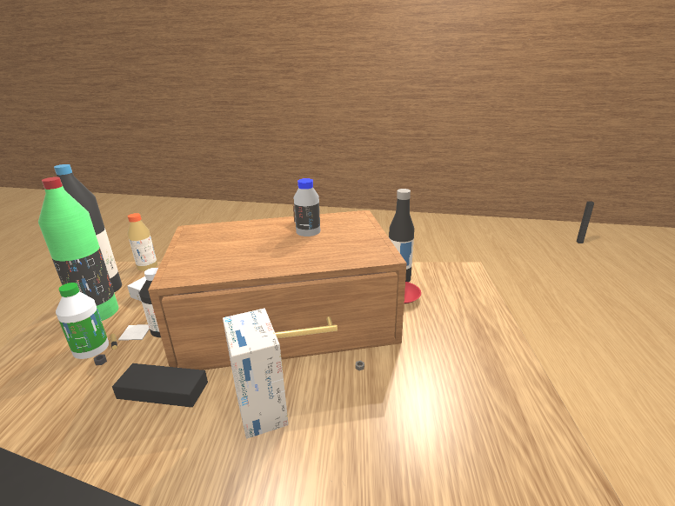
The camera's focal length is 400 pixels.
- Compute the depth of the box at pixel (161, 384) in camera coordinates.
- The estimated depth of the box at pixel (161, 384) from the camera is 67.0 centimetres.
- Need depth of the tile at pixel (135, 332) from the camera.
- The depth of the tile at pixel (135, 332) is 84.4 centimetres.
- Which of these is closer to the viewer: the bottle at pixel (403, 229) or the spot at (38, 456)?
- From the camera's viewpoint, the closer of the bottle at pixel (403, 229) and the spot at (38, 456) is the spot at (38, 456).
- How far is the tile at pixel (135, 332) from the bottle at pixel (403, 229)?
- Going straight from the tile at pixel (135, 332) to the bottle at pixel (403, 229) covers 62.4 centimetres.
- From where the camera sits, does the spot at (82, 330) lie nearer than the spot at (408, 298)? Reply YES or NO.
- YES
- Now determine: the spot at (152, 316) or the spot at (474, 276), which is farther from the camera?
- Between the spot at (474, 276) and the spot at (152, 316), the one that lies farther from the camera is the spot at (474, 276).
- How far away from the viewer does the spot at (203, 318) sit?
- The depth of the spot at (203, 318) is 68.0 centimetres.
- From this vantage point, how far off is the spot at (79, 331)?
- Looking through the camera, the spot at (79, 331) is about 75.1 centimetres away.
